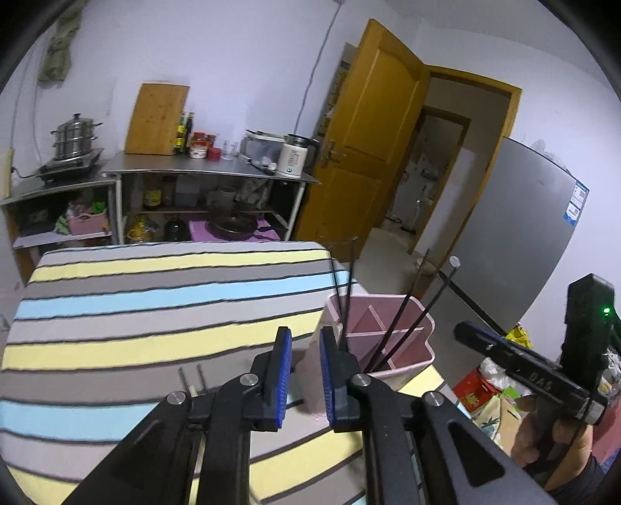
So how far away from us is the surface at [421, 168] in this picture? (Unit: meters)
3.30 m.
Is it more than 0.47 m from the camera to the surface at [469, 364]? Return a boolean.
True
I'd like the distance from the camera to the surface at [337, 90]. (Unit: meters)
1.31 m.
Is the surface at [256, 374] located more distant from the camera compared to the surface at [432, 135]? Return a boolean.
False
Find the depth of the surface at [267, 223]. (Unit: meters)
1.60 m.
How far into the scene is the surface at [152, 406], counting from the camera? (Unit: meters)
0.21 m.
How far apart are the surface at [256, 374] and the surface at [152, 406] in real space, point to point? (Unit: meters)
0.24 m.
